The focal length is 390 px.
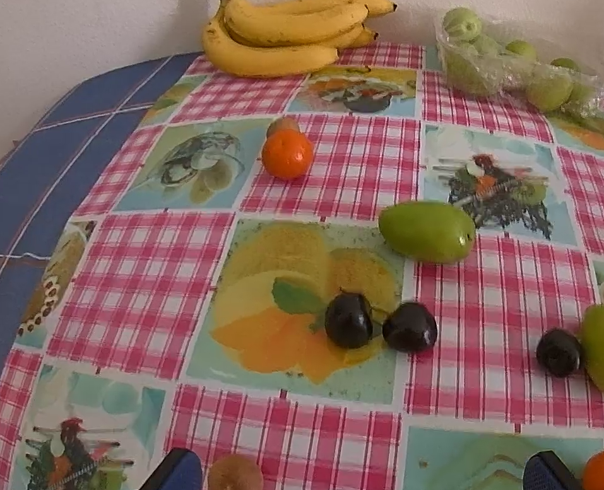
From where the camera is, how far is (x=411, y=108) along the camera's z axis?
330 mm

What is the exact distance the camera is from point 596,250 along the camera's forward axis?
21.6 cm

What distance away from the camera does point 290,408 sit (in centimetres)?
18.1

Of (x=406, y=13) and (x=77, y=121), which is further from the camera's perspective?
(x=77, y=121)

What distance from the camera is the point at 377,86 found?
0.37 meters

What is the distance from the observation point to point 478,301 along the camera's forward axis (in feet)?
0.67

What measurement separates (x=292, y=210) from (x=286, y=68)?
211 mm

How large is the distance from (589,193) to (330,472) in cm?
28.3

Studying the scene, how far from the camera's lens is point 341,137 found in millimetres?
313

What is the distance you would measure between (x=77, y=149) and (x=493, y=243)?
440 millimetres

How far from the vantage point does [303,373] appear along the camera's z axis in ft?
0.63

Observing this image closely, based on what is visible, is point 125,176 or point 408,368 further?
point 125,176

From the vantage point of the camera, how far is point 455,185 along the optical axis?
267 mm

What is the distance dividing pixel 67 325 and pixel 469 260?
27.6cm

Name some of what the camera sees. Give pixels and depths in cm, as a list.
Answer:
- brown kiwi (235, 480): 14.2 cm

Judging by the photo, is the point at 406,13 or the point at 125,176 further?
the point at 406,13

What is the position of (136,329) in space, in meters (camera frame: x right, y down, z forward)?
(-0.105, 0.048, 0.225)

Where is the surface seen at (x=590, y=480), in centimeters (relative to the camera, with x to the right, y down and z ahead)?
(12.6, 9.7, 11.1)
